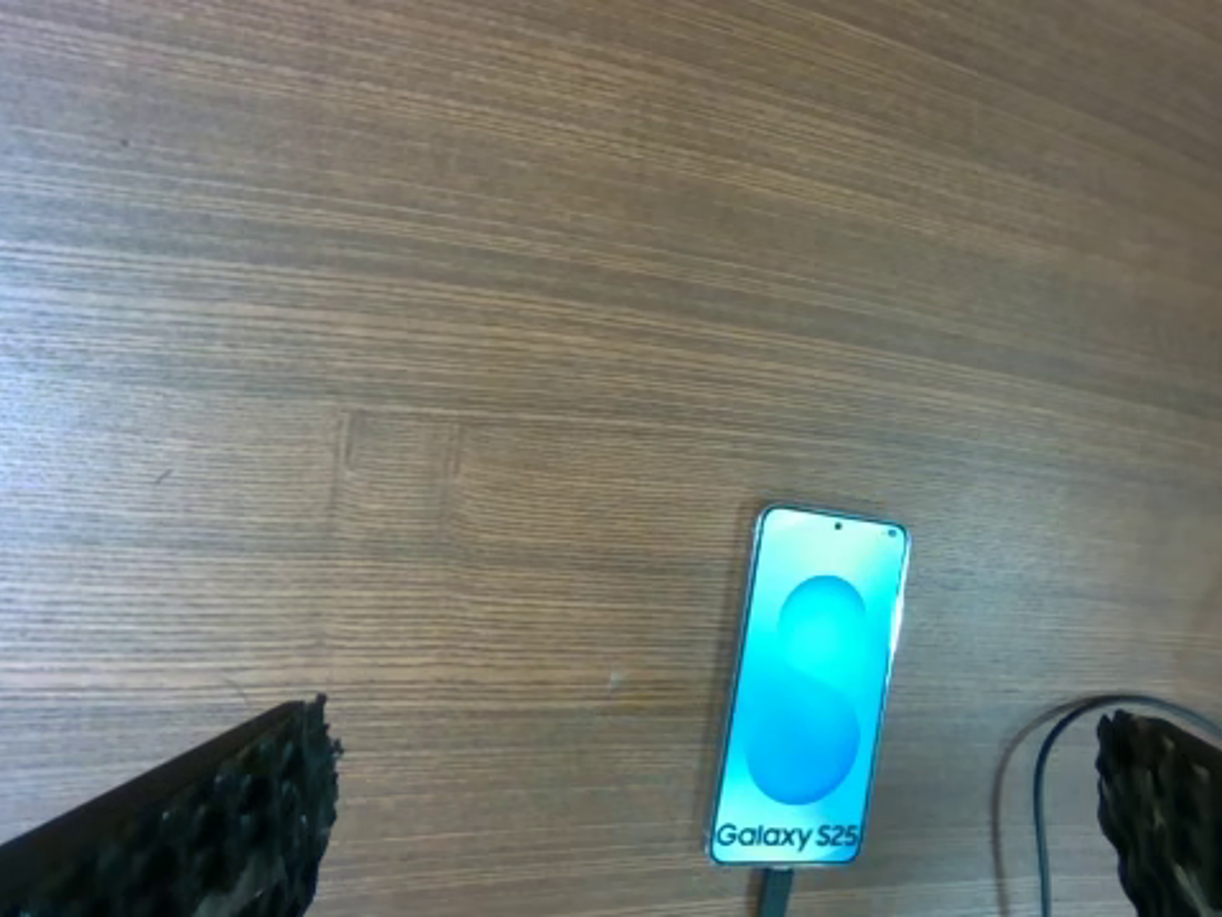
Q: What depth would a depth sensor at the camera report for the phone? Tell me briefly.
A: About 0.343 m.
